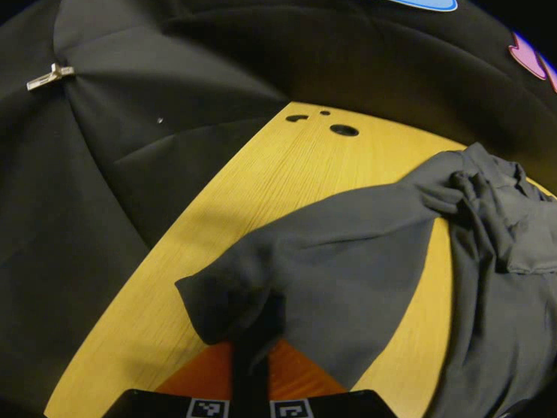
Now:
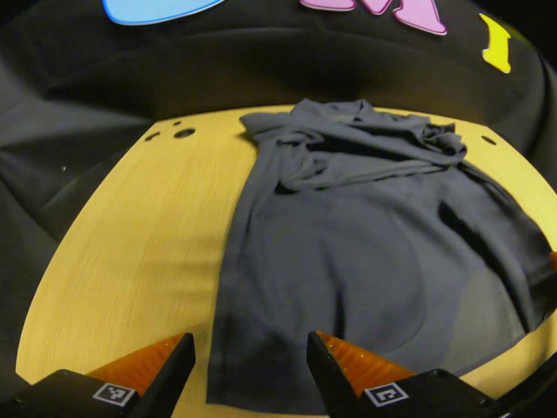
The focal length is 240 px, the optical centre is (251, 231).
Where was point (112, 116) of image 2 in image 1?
[244, 77]
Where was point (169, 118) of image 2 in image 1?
[312, 103]
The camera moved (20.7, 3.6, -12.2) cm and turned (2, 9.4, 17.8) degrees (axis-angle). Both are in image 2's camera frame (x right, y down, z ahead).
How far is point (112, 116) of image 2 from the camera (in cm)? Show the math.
In image 1: (244, 77)
Lens distortion: too large to triangulate
Estimated depth: about 52.9 cm
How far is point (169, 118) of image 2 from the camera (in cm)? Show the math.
In image 1: (312, 103)
Lens distortion: too large to triangulate
Estimated depth: about 59.5 cm
